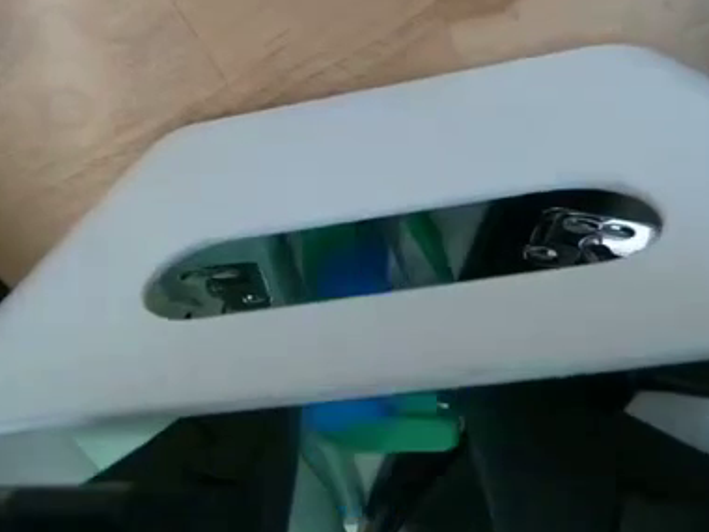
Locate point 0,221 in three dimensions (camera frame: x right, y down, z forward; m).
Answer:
(-0.094, -0.012, 0.155)

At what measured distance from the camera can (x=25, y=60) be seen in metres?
0.125

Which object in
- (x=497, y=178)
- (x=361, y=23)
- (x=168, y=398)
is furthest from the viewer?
(x=361, y=23)

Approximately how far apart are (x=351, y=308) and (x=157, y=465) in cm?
2.6

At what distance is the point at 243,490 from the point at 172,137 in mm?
85

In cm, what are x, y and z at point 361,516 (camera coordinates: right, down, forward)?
(0.1, 6.5, 15.9)

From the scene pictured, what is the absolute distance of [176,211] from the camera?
95mm

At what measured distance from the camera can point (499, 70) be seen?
11.6 cm

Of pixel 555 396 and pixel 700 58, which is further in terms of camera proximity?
pixel 700 58

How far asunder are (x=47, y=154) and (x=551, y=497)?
0.427 ft

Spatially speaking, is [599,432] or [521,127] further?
[521,127]

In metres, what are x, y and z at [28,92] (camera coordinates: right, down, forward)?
(-0.073, -0.039, 0.130)

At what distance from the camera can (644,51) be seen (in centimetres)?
11.2

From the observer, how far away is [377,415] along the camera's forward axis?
128mm

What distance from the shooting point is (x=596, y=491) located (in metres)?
0.065

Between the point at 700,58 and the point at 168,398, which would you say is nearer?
the point at 168,398

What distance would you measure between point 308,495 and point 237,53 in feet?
0.321

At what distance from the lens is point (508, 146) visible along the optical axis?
90 millimetres

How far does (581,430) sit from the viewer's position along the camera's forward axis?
0.072m

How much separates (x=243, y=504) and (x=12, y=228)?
0.128 m

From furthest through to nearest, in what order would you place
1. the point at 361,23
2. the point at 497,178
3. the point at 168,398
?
the point at 361,23 > the point at 497,178 > the point at 168,398

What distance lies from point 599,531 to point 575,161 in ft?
0.151

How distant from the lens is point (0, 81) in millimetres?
129
